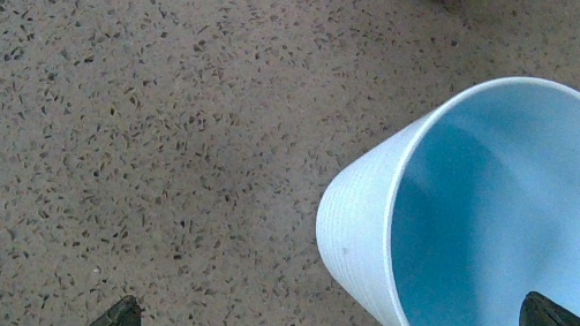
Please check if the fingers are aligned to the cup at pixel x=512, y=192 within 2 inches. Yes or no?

No

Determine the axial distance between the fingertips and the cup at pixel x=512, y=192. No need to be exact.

Along the gripper's pointing direction, the cup at pixel x=512, y=192 lies ahead of the fingertips by 2 inches.

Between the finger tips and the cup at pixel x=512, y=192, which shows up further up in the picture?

In the picture, the cup at pixel x=512, y=192 appears further up.

